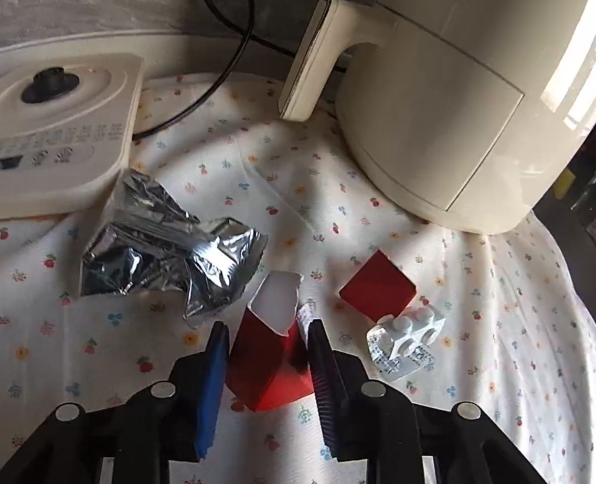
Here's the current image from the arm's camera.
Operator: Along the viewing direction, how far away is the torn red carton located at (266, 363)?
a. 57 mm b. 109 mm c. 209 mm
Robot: b
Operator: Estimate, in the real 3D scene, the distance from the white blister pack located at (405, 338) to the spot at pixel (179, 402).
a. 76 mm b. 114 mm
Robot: b
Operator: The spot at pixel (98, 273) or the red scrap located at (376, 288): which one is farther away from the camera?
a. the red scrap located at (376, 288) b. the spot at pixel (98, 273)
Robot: a
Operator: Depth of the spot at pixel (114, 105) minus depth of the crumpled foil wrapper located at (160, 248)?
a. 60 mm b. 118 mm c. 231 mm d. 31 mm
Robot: a
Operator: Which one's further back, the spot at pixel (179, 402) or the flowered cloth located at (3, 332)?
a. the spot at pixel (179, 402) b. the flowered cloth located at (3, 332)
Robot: b
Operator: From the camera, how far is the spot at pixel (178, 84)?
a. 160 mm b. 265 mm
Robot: b
